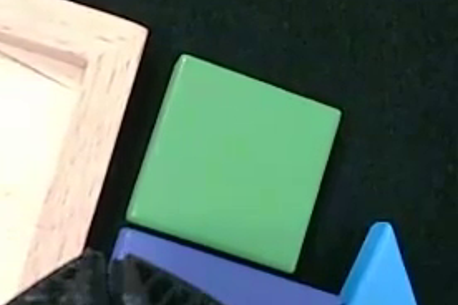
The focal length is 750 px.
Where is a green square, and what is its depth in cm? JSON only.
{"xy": [239, 146], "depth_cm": 15.1}
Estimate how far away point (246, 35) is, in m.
0.161
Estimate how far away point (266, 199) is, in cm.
15.1
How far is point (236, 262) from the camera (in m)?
0.150
